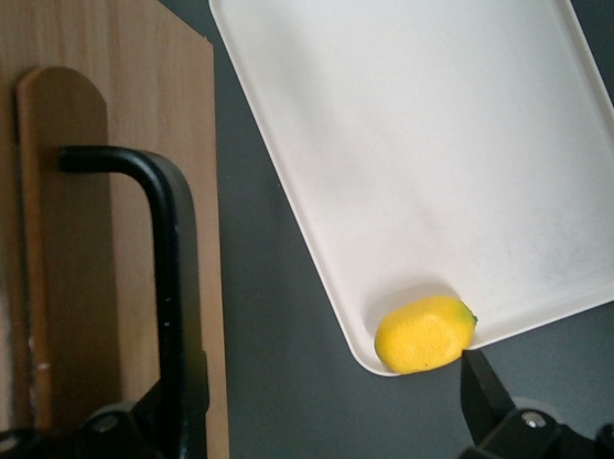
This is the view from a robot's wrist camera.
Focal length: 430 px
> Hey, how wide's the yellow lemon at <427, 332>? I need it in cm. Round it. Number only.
5
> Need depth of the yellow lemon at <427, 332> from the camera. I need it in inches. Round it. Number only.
13
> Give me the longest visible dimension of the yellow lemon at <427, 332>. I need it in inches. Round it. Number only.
3
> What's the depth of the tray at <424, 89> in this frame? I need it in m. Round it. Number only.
0.35
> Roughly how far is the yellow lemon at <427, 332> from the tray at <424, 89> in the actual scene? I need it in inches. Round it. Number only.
8
